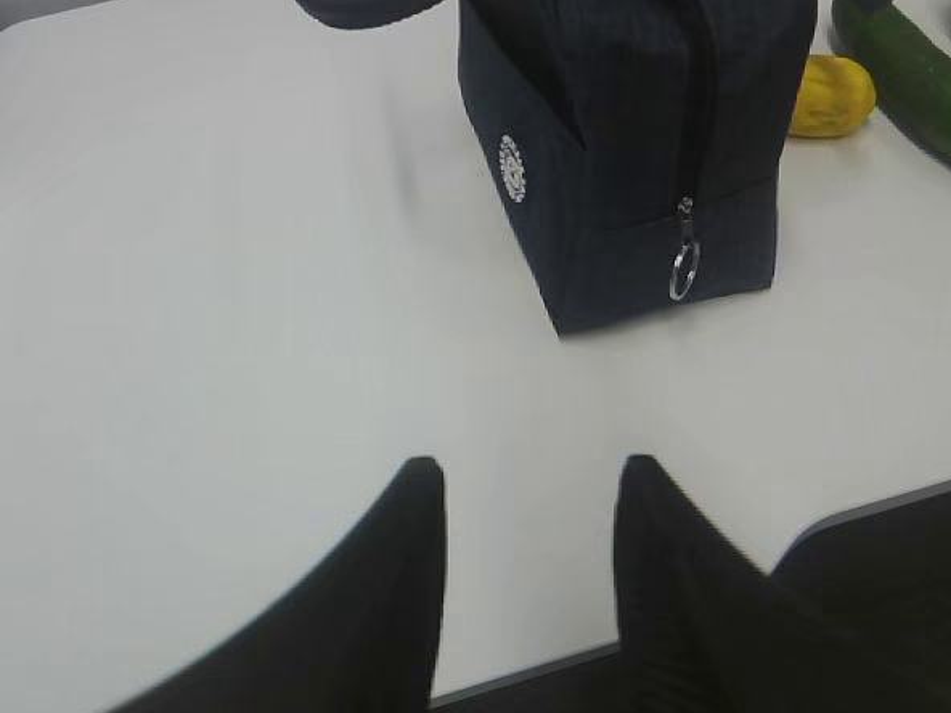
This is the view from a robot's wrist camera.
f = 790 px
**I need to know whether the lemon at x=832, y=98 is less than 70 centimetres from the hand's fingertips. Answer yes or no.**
Yes.

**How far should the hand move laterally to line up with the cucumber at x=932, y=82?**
23.8 centimetres to the right.

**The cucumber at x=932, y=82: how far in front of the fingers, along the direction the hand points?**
About 37.7 centimetres.

